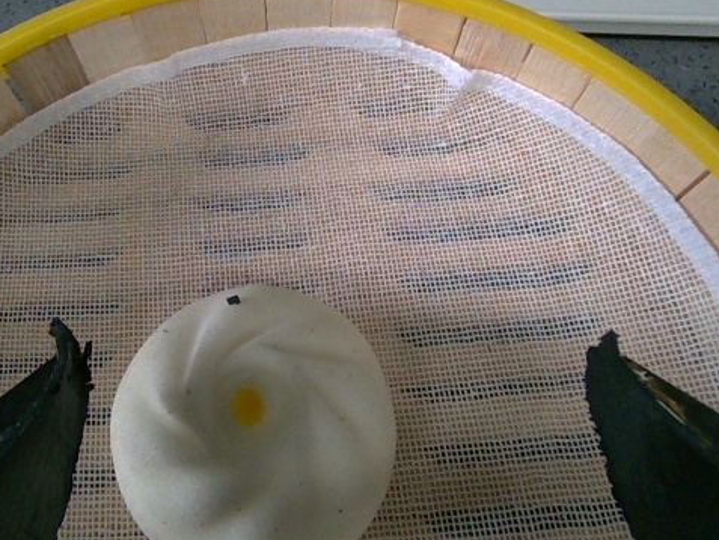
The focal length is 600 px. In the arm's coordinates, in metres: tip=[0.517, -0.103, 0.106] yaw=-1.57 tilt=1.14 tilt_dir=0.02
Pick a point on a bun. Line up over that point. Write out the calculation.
Bun: at (333, 343)
Going straight down, the gripper lands at: (327, 385)
Error right in the picture ≈ 0.002 m
Error up in the picture ≈ 0.010 m
Picture right, in the arm's axes = (cos(yaw), sin(yaw)) = (cos(-1.57), sin(-1.57)) = (0.001, -1.000)
Picture up, in the arm's axes = (-sin(yaw), cos(yaw)) = (1.000, 0.001)
Move = error right * picture right + error up * picture up = 0.002 * (0.001, -1.000) + 0.010 * (1.000, 0.001) = (0.010, -0.002) m
Goal = tip + move = (0.517, -0.103) + (0.010, -0.002) = (0.527, -0.105) m
Distance to move = sqrt(0.010^2 + (-0.002)^2) = 0.010 m
Lined up already (within 0.02 m)? 0.010 < 0.02, so yes
